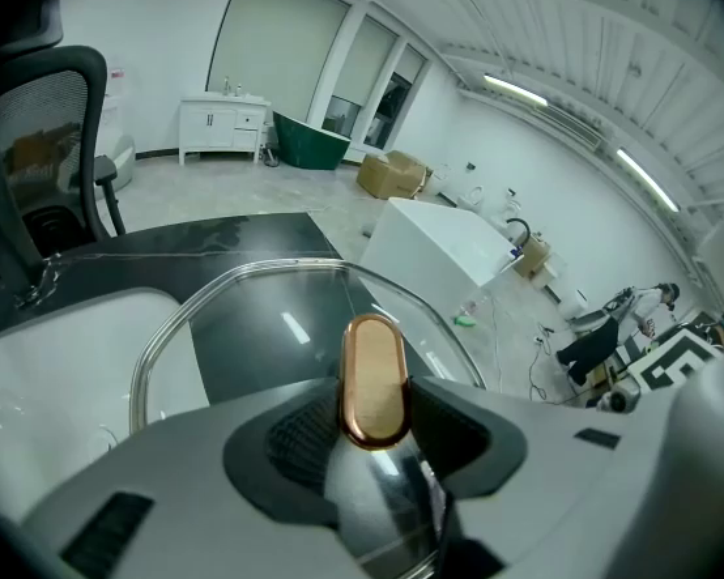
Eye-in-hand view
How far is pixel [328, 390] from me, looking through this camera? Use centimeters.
8.3 centimetres.
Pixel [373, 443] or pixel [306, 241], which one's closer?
Pixel [373, 443].
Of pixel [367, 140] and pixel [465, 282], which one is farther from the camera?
Pixel [367, 140].
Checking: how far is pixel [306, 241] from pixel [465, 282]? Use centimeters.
79.0 centimetres.
